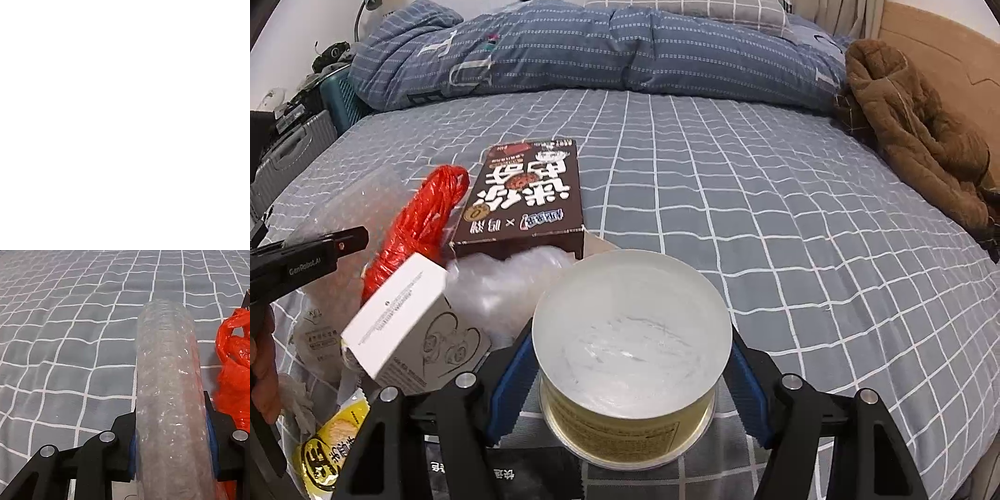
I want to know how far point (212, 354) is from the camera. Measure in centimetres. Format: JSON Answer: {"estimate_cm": 19.9}
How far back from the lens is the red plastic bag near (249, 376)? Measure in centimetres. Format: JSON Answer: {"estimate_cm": 11.9}
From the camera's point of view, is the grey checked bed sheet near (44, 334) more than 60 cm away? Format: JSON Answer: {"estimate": false}
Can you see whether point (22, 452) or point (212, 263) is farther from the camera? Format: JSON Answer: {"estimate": "point (212, 263)"}
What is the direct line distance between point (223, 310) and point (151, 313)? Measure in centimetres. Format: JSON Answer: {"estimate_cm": 16.7}
